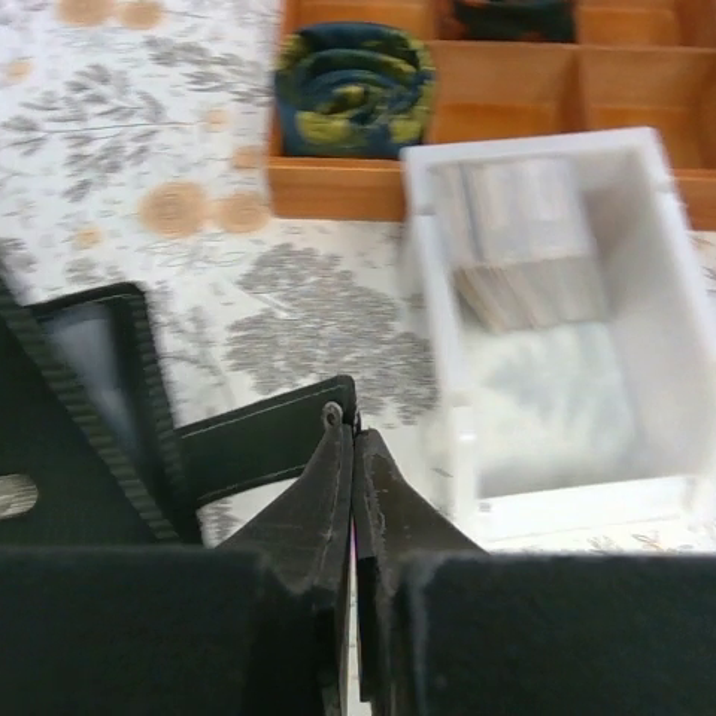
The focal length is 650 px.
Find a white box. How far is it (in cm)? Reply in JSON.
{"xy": [648, 446], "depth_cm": 32.8}
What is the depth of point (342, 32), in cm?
35.0
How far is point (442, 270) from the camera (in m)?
0.276
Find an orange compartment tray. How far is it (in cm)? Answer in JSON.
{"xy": [643, 73], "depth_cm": 37.5}
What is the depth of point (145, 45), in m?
0.423
